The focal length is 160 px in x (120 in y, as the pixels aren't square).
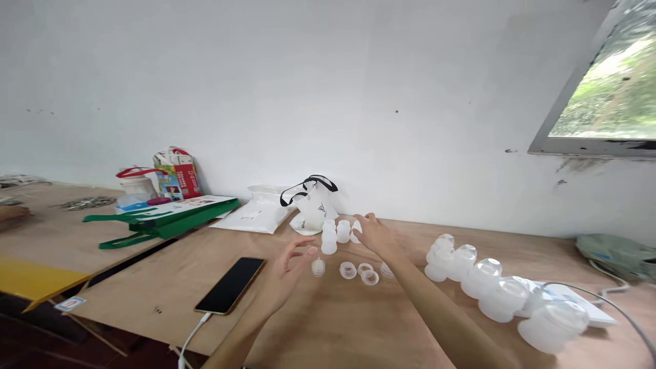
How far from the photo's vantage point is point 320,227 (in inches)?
23.04

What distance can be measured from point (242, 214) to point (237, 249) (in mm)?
214

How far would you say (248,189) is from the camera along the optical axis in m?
0.854

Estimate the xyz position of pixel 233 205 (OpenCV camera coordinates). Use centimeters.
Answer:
(-52.2, 13.5, 85.9)

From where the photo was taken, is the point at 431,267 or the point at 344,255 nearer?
the point at 431,267

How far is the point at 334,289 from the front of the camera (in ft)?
1.364

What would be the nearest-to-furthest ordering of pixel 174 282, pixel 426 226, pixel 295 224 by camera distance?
1. pixel 174 282
2. pixel 295 224
3. pixel 426 226

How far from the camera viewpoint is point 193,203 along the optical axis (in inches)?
28.36

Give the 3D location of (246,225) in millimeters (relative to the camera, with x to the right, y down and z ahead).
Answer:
(-343, 206, 653)

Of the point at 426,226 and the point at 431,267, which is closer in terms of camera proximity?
the point at 431,267

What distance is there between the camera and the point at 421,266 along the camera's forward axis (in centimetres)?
50.2

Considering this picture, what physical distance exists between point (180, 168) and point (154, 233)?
398mm

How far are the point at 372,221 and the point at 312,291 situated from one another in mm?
274

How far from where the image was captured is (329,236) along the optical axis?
53.9cm

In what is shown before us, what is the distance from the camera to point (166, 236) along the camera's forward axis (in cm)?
60.3

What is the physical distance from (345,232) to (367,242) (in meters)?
0.214

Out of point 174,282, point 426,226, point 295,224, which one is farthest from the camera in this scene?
point 426,226

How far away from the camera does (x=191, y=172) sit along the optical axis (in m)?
0.845

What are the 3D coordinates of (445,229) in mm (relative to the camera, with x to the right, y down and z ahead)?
(485, 243, 699)

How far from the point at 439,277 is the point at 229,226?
0.742 metres

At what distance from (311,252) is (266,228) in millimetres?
401

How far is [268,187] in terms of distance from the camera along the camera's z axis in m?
0.843
